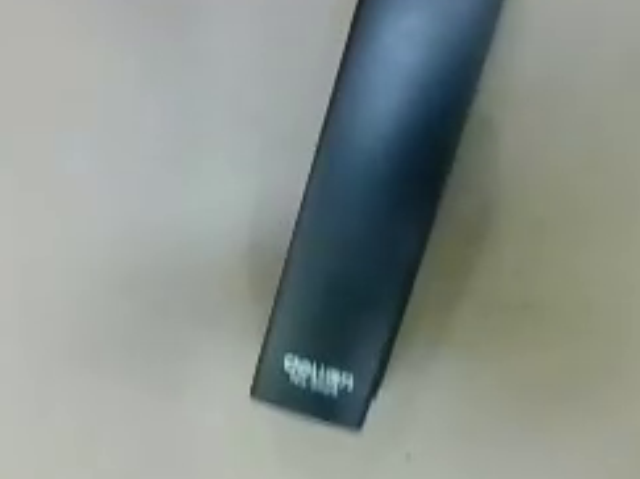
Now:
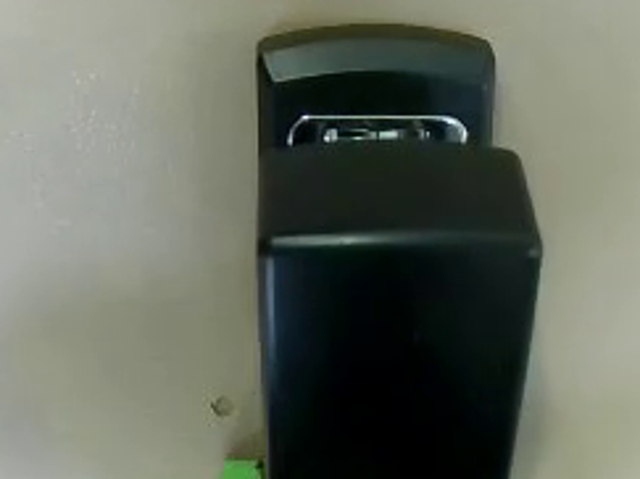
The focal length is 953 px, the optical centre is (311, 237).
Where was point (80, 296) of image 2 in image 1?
[279, 38]
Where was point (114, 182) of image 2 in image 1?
out of view
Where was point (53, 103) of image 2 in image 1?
out of view
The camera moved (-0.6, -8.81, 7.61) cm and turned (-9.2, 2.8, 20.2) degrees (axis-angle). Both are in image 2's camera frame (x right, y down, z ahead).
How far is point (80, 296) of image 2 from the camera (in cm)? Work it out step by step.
In image 1: (279, 38)
Lens distortion: small
With the camera's turn undone = (279, 38) rotated by (9.2, -2.8, -20.2) degrees = (133, -93)
Disparity in y = -93 - 296 = -389 px
Pixels from centre = -93 - 237 = -330 px
Depth = (focal length * move down - pixels from centre * move ahead) / disparity = (953 * (-8.81) - (-330) * 7.61) / (-389) = (-8395.93 - (-2511.3)) / (-389) = -5884.63 / (-389) = 15.1 cm
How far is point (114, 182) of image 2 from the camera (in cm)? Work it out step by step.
In image 1: out of view, so can't triangulate
Depth: about 14.2 cm
